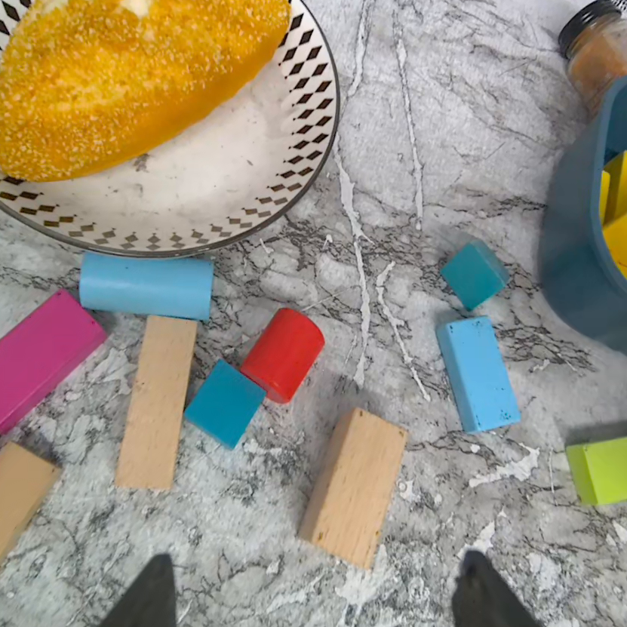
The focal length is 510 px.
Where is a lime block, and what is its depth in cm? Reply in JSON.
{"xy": [623, 465], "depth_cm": 27.3}
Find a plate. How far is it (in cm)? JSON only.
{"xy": [297, 165], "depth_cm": 27.6}
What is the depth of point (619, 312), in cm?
26.4
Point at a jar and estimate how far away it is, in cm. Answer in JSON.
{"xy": [613, 52], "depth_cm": 34.8}
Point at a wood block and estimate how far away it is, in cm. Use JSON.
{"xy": [352, 486], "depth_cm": 22.6}
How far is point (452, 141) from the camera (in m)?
0.340
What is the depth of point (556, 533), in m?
0.268
